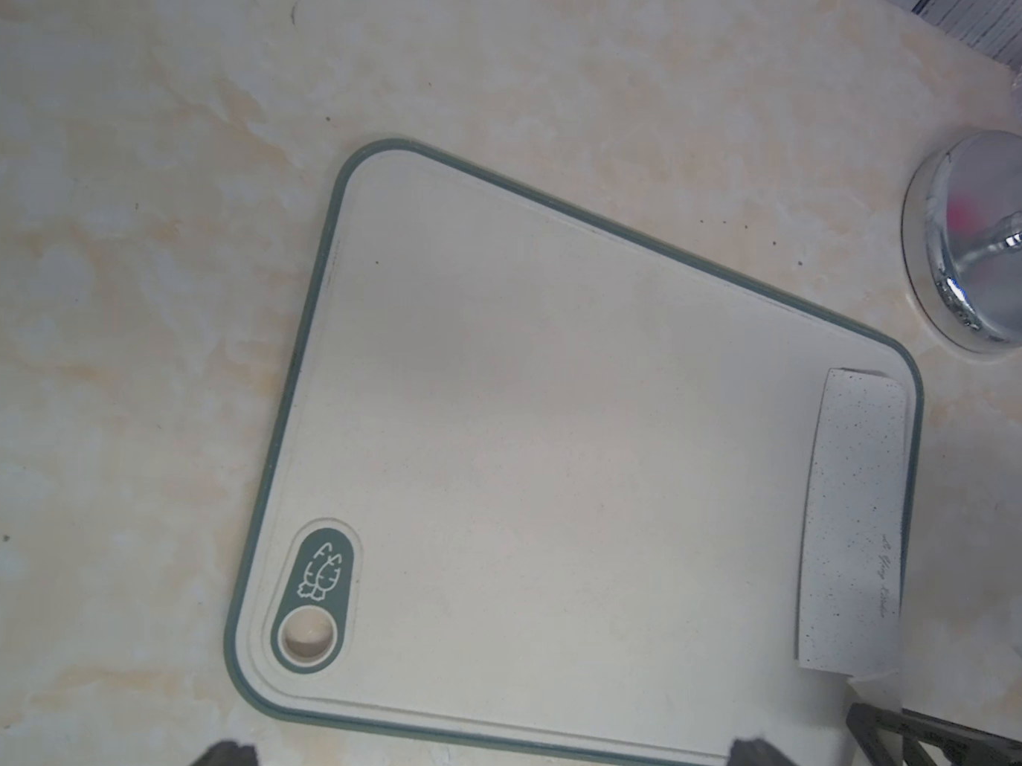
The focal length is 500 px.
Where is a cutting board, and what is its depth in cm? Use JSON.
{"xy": [521, 561], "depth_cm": 27.2}
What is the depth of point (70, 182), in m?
0.230
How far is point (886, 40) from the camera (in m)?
0.366
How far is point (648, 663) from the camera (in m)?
0.288
